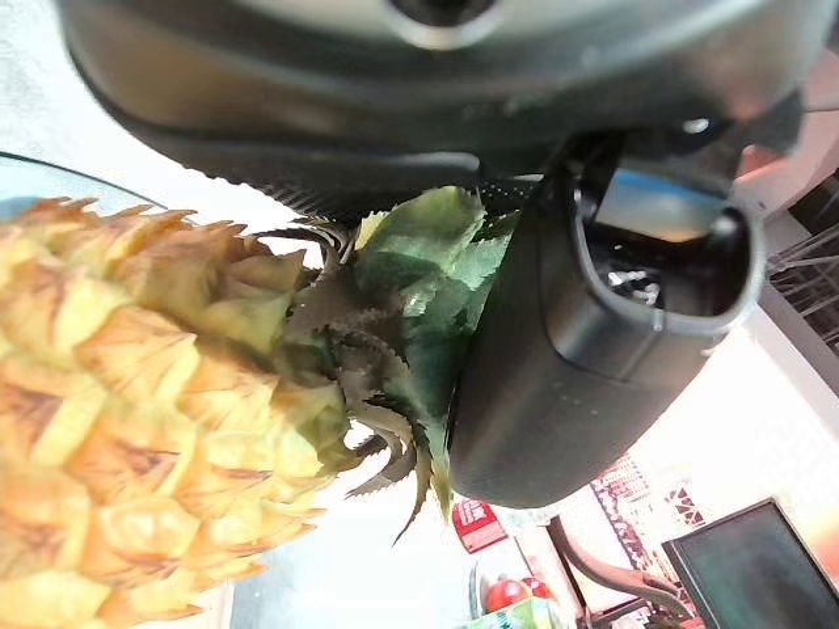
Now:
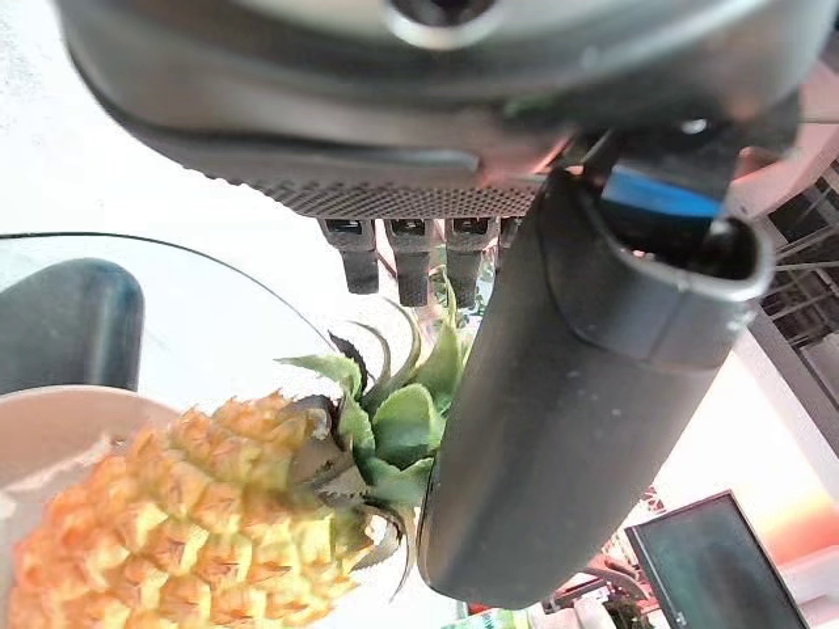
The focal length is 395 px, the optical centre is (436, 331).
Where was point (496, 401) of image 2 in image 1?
on the gripper
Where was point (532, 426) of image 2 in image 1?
on the gripper
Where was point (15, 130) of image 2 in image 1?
out of view
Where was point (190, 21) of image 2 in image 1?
on the gripper
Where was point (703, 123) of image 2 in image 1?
on the gripper
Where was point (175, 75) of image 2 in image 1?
on the gripper
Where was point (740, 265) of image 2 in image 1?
on the gripper
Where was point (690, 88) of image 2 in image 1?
on the gripper
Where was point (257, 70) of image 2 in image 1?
on the gripper
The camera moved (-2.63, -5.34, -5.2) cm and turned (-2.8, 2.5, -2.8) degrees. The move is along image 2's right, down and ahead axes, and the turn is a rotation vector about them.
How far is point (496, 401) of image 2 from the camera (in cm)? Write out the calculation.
Match in image 1: it moves with the camera, so can't triangulate
Depth by eye: about 6.6 cm
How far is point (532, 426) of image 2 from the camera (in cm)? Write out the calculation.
Match in image 1: it moves with the camera, so can't triangulate
Depth by eye: about 6.3 cm
